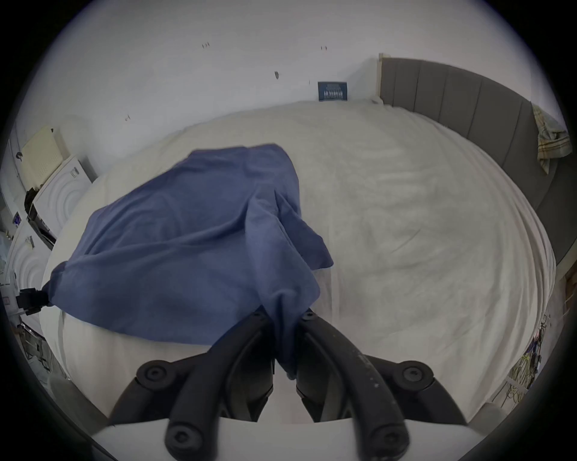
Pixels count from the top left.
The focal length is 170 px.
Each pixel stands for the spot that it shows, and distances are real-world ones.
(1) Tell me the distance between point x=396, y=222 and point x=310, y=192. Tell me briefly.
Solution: Roughly 13.1 centimeters in a straight line.
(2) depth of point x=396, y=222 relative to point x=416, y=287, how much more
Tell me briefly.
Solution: Something like 5.3 centimeters.
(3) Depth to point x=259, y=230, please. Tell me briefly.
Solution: Roughly 14.0 centimeters from the viewpoint.
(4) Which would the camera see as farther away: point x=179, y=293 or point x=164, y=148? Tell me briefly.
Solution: Looks like point x=164, y=148.
